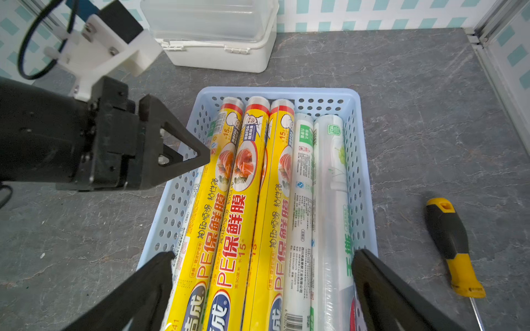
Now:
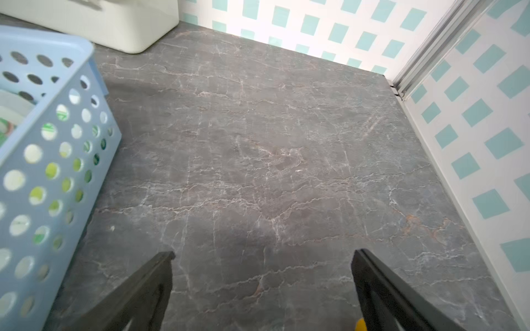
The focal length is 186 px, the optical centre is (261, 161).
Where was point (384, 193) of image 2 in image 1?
[452, 137]
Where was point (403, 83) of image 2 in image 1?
[488, 26]
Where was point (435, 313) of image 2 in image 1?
on the gripper
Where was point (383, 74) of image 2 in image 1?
[460, 27]
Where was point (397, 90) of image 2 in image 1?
[479, 37]
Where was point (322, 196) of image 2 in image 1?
[403, 144]
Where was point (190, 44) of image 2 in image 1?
[288, 52]
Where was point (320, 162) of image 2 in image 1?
[400, 123]
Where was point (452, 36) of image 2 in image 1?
out of view
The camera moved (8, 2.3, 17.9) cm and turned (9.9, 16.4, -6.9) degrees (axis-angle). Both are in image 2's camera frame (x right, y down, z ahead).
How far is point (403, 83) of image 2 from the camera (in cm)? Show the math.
Match in image 1: (488, 26)
Lens distortion: small, but non-square pixels can throw off triangulation
Depth by eye: about 40.9 cm
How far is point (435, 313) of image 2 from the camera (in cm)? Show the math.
Match in image 1: it moves with the camera, so can't triangulate
Depth by eye: about 5.8 cm
